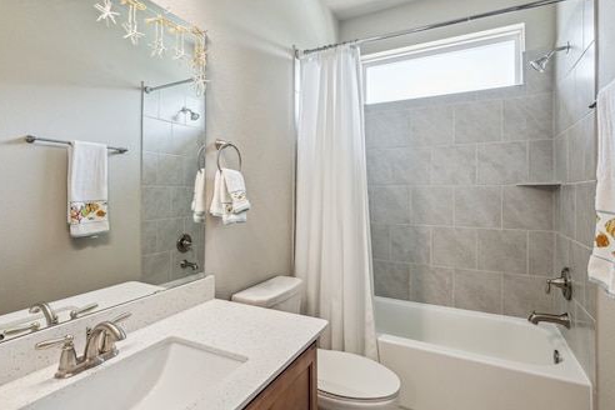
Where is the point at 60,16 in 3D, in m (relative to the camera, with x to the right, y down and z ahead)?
(-0.71, -0.54, 0.89)

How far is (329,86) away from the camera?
1.93m

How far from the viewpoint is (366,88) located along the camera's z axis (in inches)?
105

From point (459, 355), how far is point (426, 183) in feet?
3.98

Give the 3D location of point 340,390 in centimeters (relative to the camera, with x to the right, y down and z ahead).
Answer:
(14, 79, 137)

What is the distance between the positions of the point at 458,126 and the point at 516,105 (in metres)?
0.38

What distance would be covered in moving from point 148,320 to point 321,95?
1510 millimetres

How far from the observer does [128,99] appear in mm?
1084

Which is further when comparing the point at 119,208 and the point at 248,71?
the point at 248,71

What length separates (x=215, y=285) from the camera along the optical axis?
1464mm

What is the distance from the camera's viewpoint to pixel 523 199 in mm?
2148

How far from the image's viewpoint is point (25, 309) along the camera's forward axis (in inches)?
32.7

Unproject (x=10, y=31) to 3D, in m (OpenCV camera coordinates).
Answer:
(-0.75, -0.44, 0.78)

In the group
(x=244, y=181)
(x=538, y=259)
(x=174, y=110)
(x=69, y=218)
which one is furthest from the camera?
(x=538, y=259)

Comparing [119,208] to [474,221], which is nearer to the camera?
[119,208]

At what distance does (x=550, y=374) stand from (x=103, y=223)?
201cm

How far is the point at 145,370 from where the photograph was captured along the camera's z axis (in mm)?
935

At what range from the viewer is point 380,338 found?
1885 millimetres

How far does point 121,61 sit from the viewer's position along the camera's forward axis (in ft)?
3.49

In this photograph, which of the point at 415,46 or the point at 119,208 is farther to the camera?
the point at 415,46

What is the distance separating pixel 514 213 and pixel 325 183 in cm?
135

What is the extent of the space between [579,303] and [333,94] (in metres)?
1.70

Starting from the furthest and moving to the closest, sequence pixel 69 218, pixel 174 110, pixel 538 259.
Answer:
1. pixel 538 259
2. pixel 174 110
3. pixel 69 218
